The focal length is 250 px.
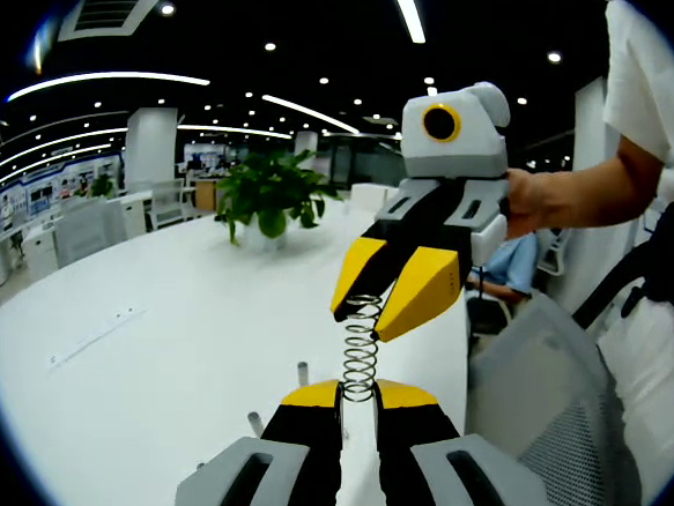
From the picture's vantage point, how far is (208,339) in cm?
34.1

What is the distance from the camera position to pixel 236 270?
1.914ft

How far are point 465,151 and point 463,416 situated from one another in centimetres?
29.9

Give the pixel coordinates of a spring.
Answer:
(361, 352)

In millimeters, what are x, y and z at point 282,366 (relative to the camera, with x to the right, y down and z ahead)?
(-78, 157, 310)

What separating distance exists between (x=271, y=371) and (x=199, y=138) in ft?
21.490

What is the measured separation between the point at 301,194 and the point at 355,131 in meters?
5.706

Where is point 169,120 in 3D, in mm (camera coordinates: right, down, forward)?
(-3715, -2948, 3866)

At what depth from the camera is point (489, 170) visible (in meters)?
0.136

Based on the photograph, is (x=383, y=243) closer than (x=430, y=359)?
Yes

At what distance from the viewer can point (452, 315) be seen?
45.3 centimetres

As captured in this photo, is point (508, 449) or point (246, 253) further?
point (246, 253)

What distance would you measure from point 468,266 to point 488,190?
0.061 m

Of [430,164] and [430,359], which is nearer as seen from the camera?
[430,164]

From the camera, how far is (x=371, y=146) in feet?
17.643

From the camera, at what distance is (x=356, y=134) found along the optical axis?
5535mm

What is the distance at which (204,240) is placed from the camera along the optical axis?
78.6cm

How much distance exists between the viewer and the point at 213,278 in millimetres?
532
